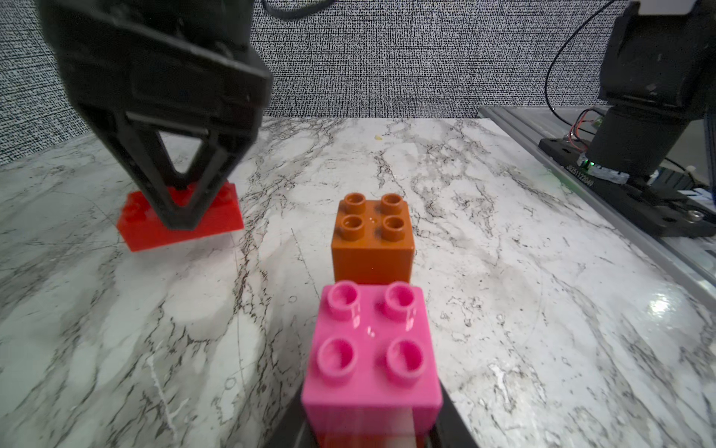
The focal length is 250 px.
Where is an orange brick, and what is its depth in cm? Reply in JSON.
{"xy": [371, 239], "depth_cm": 9.3}
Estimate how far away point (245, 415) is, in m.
0.10
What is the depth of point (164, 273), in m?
0.16
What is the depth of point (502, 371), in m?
0.12
